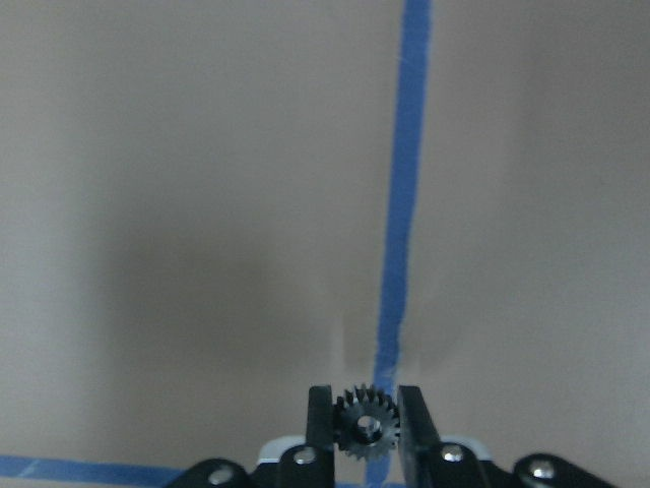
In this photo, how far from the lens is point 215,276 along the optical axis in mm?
175

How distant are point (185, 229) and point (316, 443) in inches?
3.63

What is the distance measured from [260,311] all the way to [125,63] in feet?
0.326

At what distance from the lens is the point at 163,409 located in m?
0.185

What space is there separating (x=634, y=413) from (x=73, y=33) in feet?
0.827

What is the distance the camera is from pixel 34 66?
0.530 ft

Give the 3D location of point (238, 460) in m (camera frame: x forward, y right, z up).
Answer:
(0.189, -0.036, -0.086)

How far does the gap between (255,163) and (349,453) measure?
10.1 cm

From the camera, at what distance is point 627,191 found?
0.558ft

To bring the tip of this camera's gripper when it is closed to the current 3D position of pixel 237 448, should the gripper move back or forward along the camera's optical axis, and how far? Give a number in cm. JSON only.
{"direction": "forward", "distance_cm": 2.8}

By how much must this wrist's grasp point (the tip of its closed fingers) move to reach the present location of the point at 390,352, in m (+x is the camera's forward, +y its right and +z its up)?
(0.021, 0.012, 0.017)

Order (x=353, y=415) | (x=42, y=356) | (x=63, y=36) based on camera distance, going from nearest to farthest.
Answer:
(x=353, y=415)
(x=63, y=36)
(x=42, y=356)

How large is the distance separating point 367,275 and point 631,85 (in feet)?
0.372

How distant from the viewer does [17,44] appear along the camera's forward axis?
160mm

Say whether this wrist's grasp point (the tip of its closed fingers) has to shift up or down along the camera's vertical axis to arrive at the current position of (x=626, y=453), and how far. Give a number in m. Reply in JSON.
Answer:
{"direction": "down", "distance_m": 0.027}

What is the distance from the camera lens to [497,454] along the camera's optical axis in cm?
19.0

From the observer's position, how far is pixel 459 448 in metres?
0.109

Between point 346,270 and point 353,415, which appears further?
point 346,270

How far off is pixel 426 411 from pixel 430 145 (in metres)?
0.089

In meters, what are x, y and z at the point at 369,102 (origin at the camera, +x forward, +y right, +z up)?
(0.164, 0.014, 0.050)

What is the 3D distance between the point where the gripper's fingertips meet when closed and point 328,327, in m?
0.035

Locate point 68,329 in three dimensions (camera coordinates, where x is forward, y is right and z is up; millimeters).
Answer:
(179, -99, -32)

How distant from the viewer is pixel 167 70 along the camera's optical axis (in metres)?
0.162

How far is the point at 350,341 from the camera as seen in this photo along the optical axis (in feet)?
0.591

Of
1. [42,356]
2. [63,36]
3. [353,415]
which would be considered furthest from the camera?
[42,356]

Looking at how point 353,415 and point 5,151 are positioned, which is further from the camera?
point 5,151

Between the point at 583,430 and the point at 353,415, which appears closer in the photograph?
the point at 353,415
